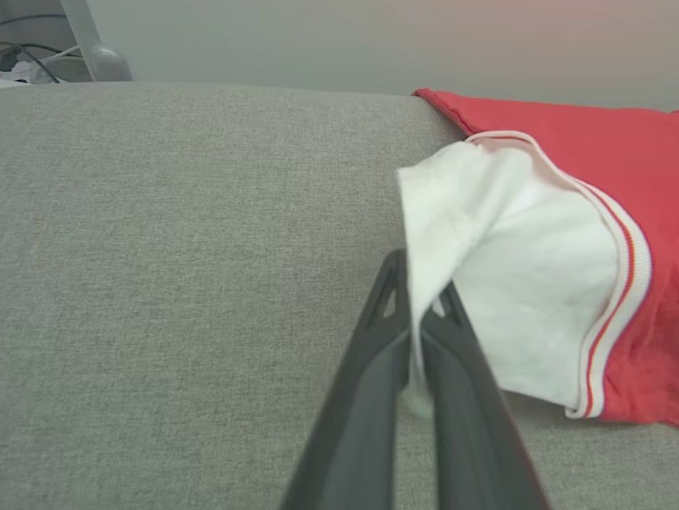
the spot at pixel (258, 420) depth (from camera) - 6.9 in
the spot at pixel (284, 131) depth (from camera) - 11.3 in
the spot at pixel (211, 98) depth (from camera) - 12.4 in
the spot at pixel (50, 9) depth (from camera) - 42.5 in
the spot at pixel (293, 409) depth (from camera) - 7.0 in
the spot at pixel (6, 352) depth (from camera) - 7.5 in
